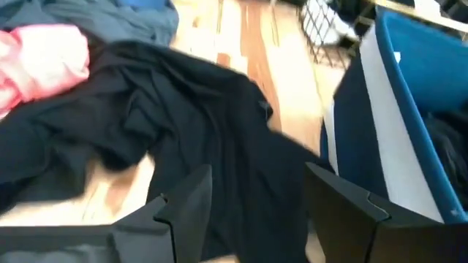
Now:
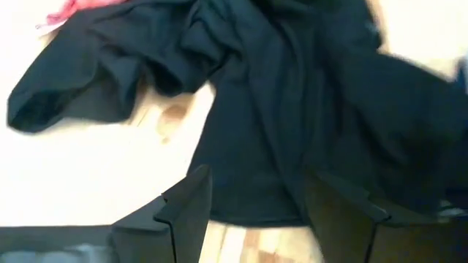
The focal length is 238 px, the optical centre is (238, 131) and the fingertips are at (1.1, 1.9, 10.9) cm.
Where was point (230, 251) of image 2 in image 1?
out of view
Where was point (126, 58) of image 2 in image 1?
[75, 142]
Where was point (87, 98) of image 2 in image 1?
[39, 183]
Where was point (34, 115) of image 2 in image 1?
out of view
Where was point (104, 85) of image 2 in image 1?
[55, 168]
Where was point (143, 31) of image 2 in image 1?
[89, 119]
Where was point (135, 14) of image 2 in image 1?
[81, 105]
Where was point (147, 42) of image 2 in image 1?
[93, 127]
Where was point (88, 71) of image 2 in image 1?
[39, 159]
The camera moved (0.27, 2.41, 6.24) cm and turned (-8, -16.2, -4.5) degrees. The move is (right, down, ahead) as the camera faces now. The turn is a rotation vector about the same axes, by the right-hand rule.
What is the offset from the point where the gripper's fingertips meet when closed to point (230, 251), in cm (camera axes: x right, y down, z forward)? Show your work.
Same point in image 1: out of view, so can't triangulate
Depth ≈ 13.2 cm
Right of the camera = (x - centre x) × depth / focal length = (230 - 238) × 13.2 / 238 = -0.4 cm
Down from the camera = (y - centre y) × depth / focal length = (251 - 131) × 13.2 / 238 = 6.7 cm
Offset = (right, down, depth) - fingertips = (-0.4, 6.7, 13.2) - (1.1, 1.9, 10.9) = (-1.5, 4.8, 2.3) cm
Between the fingers? no
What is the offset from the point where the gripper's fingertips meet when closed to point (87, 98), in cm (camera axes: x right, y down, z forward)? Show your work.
Same point in image 1: (39, 183)
Lens distortion: small
Without the rotation = (39, 183) rotated by (8, 16.2, 4.5) degrees = (134, 133)
Disparity in x = 134 - 87 = 47 px
Pixels from centre = 134 - 238 = -104 px
Depth = (focal length × move right - pixels from centre × move ahead) / disparity = (238 × 0.27 - (-104) × 6.24) / 47 = (64.26 - (-648.96)) / 47 = 713.22 / 47 = 15.2 cm
Right of the camera ≈ -9.8 cm
Down from the camera ≈ -2.1 cm
Offset = (right, down, depth) - fingertips = (-9.8, -2.1, 15.2) - (1.1, 1.9, 10.9) = (-10.9, -4.0, 4.3) cm
Between the fingers? no
